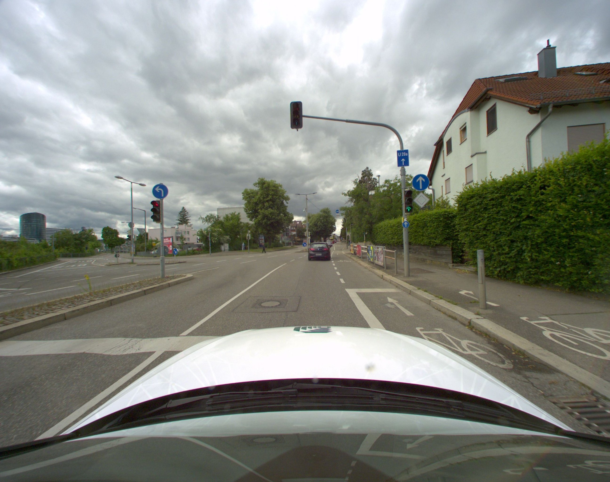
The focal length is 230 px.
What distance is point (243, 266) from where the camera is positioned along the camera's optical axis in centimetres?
1410

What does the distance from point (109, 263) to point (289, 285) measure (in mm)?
24672

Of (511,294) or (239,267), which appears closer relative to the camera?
(511,294)

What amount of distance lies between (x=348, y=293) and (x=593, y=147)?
591 centimetres

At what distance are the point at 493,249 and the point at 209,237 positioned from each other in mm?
37772

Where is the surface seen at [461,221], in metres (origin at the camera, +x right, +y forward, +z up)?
(5.39, 8.08, 0.63)

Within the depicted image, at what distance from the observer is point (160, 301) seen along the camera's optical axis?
622cm

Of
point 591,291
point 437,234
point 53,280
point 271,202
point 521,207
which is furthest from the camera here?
point 271,202

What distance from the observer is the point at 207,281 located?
30.1 ft

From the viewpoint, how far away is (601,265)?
435cm

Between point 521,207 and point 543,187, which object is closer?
point 543,187

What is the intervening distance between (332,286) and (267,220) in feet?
127

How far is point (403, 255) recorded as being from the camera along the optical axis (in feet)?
50.8

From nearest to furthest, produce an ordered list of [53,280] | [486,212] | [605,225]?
[605,225], [486,212], [53,280]

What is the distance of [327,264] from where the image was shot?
1485cm

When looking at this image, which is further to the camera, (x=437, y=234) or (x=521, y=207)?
(x=437, y=234)

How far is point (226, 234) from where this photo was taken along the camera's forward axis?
4376 centimetres

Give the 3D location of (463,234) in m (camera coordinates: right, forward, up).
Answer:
(5.59, 8.29, 0.17)

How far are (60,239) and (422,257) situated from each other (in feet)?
268

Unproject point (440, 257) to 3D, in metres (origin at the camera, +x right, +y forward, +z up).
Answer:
(6.26, 10.87, -0.85)

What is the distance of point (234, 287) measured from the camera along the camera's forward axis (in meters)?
7.84

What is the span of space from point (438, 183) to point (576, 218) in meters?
16.4

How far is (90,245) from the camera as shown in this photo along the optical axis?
7821 cm
